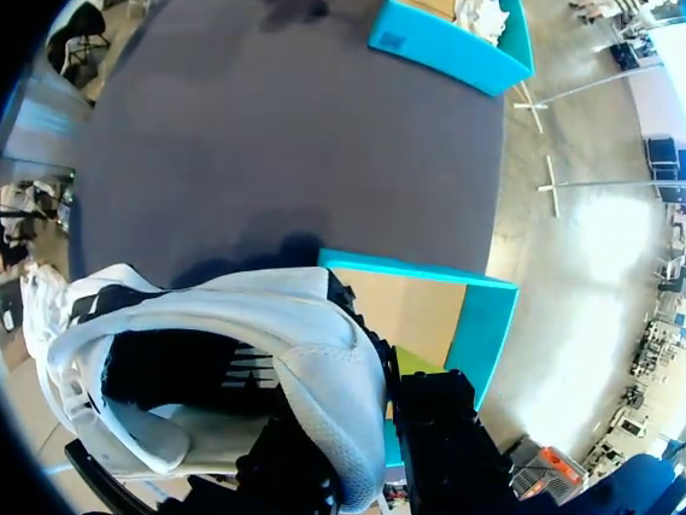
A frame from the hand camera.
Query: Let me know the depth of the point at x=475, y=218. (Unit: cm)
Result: 45.1
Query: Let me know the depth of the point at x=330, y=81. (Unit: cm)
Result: 37.6
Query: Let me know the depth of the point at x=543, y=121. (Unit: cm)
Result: 129.2
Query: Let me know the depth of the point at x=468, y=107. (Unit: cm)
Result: 41.5
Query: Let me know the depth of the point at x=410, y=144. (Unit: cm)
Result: 41.2
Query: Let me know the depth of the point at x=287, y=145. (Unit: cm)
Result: 38.6
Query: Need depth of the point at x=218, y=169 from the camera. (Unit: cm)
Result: 37.5
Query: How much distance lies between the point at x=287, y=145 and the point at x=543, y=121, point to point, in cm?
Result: 204.5
